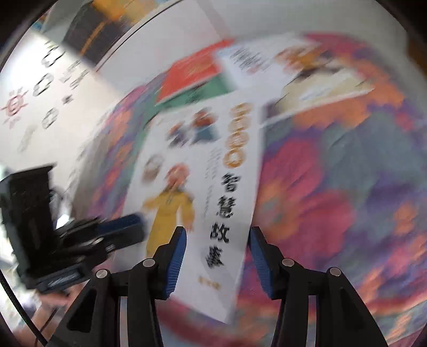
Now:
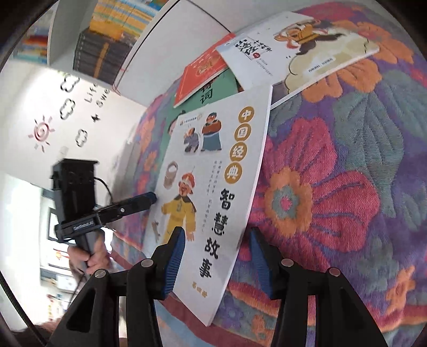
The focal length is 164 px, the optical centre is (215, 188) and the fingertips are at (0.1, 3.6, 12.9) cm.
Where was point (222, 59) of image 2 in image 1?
[214, 66]
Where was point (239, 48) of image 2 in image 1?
[234, 59]
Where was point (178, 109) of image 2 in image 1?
[159, 107]
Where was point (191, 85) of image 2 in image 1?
[177, 85]
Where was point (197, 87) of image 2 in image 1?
[184, 88]
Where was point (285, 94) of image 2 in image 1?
[277, 115]
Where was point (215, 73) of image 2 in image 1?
[205, 78]
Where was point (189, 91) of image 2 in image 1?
[174, 90]
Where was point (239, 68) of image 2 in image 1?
[234, 78]
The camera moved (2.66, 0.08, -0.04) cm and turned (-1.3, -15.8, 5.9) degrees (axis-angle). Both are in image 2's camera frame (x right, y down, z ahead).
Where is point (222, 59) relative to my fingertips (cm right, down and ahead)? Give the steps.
Match in image 1: (214, 66)
Lens distortion: too large to triangulate
Depth ~ 20.6 cm
Right of the camera ~ 1.2 cm
Down from the camera ~ -21.1 cm
From the fingertips = (right, down, depth) - fingertips = (1.2, -21.1, 20.6) - (0.1, 3.6, 12.9) = (1.1, -24.7, 7.7) cm
Between the fingers? no
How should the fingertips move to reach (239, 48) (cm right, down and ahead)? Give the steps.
Match in image 1: (234, 59)
Lens distortion: too large to triangulate
Depth ~ 17.9 cm
Right of the camera ~ 3.6 cm
Down from the camera ~ -21.1 cm
From the fingertips = (right, down, depth) - fingertips = (3.6, -21.1, 17.9) - (0.1, 3.6, 12.9) = (3.5, -24.7, 5.0) cm
Between the fingers? no
